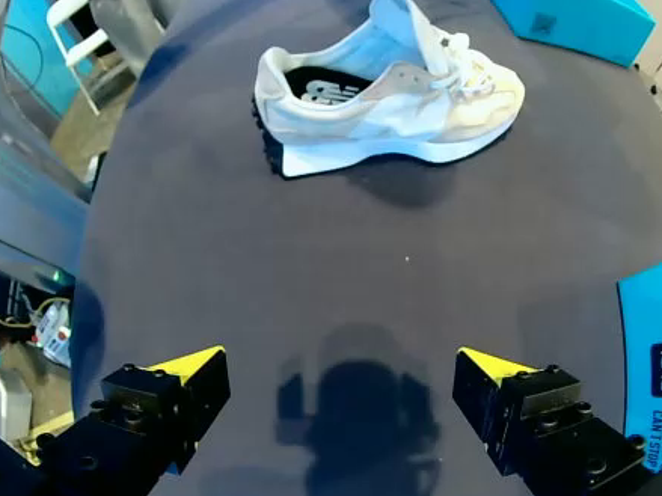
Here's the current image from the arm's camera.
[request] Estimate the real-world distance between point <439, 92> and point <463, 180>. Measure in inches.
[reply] 3.9
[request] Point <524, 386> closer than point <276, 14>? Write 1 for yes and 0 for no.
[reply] 1
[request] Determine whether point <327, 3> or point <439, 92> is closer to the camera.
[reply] point <439, 92>
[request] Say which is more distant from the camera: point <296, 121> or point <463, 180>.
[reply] point <463, 180>
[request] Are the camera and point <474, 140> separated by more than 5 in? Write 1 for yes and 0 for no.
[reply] 1
